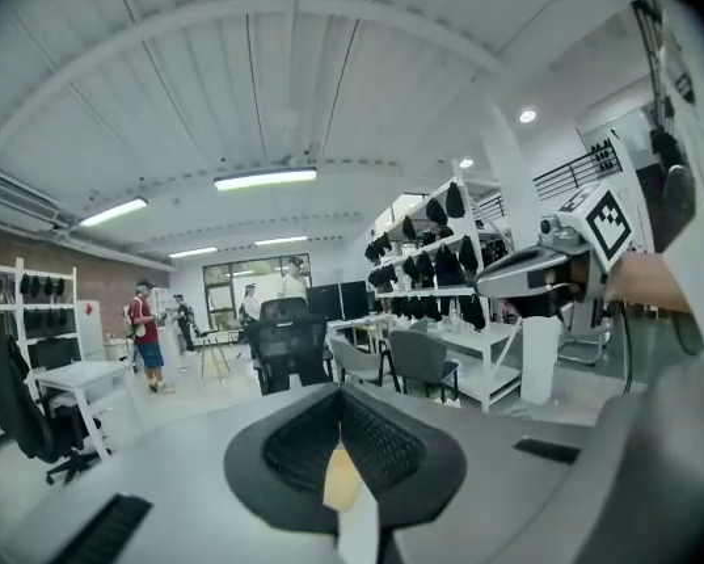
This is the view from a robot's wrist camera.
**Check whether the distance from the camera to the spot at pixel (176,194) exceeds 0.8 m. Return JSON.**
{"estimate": true}

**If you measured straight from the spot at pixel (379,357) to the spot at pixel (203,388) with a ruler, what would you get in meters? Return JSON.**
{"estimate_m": 2.75}

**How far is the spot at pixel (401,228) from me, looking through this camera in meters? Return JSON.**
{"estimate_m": 2.44}

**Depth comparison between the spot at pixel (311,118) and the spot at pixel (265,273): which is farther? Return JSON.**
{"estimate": "spot at pixel (265,273)"}

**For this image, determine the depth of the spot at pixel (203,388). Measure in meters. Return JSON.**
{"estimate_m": 2.30}

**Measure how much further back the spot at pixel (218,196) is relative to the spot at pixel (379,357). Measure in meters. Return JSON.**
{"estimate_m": 1.17}

